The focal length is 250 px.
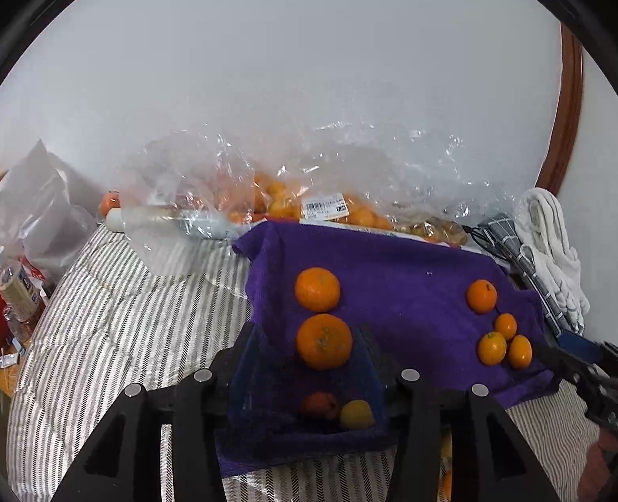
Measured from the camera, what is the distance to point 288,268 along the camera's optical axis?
0.749 feet

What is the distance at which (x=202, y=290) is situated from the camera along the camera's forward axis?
0.21 m

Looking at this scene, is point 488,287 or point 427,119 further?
point 427,119

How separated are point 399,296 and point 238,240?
17.3 cm

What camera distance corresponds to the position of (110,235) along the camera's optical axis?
238 millimetres

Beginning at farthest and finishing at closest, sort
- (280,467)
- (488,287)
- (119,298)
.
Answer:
(488,287) → (119,298) → (280,467)

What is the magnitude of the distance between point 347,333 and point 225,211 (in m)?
0.18

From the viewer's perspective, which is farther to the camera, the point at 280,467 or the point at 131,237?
the point at 131,237

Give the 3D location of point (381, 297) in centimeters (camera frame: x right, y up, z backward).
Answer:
(7.3, -4.6, -23.6)

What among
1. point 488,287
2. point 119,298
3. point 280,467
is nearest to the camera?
point 280,467

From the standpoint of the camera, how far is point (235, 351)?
0.288 ft

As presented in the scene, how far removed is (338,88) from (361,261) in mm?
259

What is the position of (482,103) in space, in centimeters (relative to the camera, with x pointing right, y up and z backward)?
(33.6, 29.5, -32.1)

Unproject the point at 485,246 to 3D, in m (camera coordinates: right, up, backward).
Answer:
(0.310, 0.013, -0.351)

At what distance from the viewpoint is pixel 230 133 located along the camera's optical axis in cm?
32.7

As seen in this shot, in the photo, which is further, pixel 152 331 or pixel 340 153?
pixel 340 153

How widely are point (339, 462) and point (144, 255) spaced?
0.20 m

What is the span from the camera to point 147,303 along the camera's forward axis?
18.2 cm

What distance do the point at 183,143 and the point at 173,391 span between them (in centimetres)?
29.0

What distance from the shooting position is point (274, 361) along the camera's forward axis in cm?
14.7

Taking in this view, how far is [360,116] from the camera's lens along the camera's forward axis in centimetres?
33.4

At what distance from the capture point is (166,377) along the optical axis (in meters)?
0.14

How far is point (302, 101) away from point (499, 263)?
1.347 ft
